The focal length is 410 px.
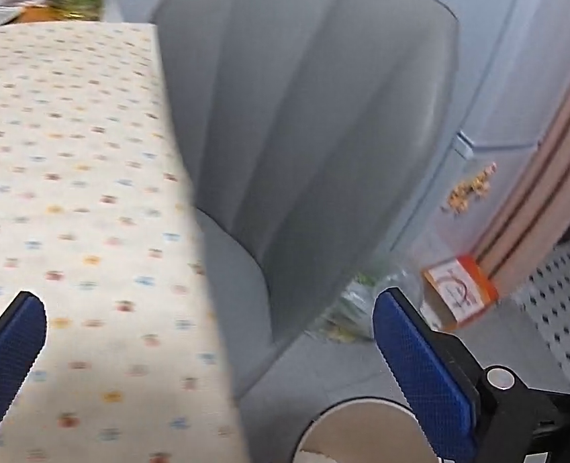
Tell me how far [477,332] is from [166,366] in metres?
1.365

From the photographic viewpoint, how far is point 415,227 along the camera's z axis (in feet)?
3.611

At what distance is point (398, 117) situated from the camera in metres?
0.442

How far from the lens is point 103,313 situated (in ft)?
0.686

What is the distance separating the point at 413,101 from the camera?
0.428 metres

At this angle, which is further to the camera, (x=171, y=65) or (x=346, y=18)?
(x=171, y=65)

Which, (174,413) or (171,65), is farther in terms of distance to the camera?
(171,65)

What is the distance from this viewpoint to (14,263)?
0.207 metres

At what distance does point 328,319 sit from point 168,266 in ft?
2.946

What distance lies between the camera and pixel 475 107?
0.869 meters

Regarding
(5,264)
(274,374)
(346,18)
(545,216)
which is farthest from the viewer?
(545,216)

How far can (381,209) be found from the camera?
1.469 ft

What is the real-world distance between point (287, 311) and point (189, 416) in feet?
1.292

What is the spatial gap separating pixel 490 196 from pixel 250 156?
0.875 metres

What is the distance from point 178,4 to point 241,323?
1.624ft

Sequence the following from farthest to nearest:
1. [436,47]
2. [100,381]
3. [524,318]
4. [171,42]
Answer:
[524,318] > [171,42] > [436,47] > [100,381]

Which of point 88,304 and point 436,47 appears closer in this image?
point 88,304

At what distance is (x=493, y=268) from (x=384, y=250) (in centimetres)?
48.9

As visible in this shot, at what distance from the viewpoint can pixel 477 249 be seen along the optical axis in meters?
1.409

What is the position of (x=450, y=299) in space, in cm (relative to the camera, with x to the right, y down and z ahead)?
(53.2, 22.4, 123.2)

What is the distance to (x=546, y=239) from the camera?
1160 millimetres

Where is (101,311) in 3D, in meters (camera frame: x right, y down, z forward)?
(-0.099, 0.046, 0.209)

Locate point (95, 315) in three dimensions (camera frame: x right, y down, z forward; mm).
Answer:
(-101, 48, 207)
